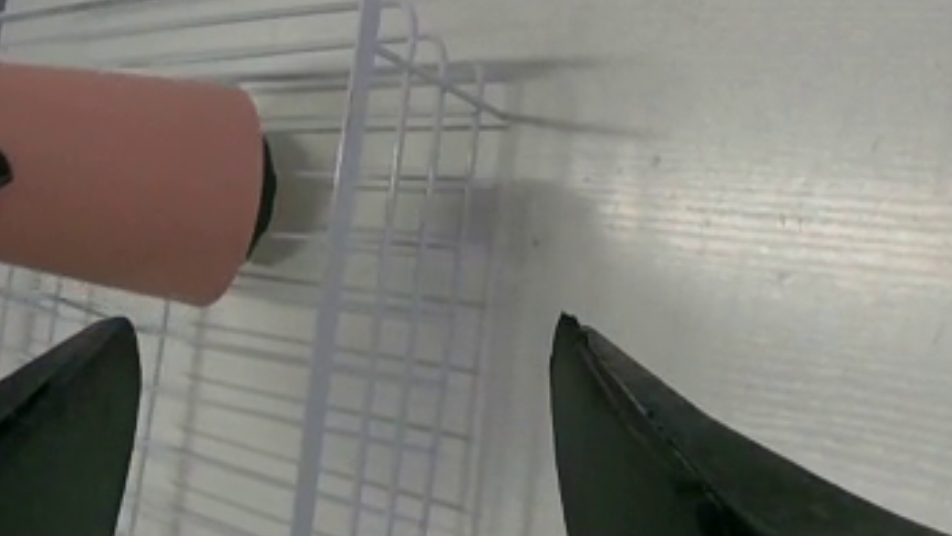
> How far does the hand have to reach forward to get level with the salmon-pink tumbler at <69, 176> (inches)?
about 6 inches
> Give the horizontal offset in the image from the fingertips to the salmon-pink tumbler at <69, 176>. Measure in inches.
left 4 inches
